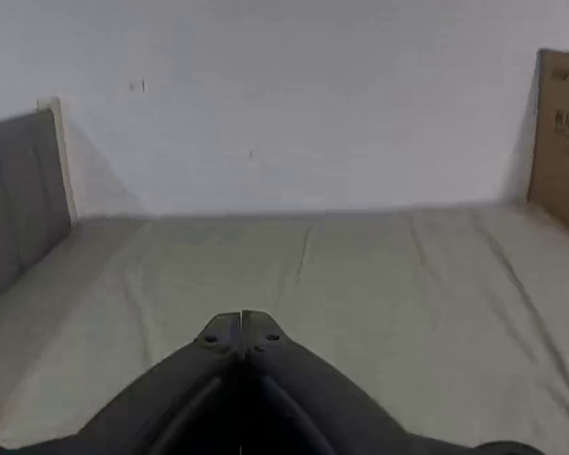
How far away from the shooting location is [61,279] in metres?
0.787

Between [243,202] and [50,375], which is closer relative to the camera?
[50,375]

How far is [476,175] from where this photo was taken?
1.153 metres

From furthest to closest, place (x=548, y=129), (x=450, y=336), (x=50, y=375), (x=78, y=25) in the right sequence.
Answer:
(x=548, y=129) → (x=78, y=25) → (x=450, y=336) → (x=50, y=375)

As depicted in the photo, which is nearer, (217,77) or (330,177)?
(217,77)

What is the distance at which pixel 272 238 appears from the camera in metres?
1.002

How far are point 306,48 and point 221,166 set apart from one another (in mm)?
411

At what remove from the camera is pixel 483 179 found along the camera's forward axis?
1161 mm

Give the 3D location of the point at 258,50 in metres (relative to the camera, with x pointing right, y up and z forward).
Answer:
(-0.064, 0.471, 0.963)

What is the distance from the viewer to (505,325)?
63.3 centimetres

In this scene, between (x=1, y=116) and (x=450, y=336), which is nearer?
(x=450, y=336)

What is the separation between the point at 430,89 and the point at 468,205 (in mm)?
390

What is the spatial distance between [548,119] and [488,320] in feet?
2.546

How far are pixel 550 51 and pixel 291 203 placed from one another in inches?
37.56

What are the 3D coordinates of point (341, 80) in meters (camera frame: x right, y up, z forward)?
(0.164, 0.397, 1.012)

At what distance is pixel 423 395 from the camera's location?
51.5 cm

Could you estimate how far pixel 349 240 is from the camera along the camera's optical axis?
3.213 feet

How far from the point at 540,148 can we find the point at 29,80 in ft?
5.372

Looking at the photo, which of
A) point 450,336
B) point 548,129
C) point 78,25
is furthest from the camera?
point 548,129

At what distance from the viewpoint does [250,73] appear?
98.9 centimetres

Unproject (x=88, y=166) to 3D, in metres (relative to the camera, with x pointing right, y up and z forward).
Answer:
(-0.592, 0.172, 1.070)

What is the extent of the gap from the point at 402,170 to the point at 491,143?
0.317 metres

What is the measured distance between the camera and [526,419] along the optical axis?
0.442m
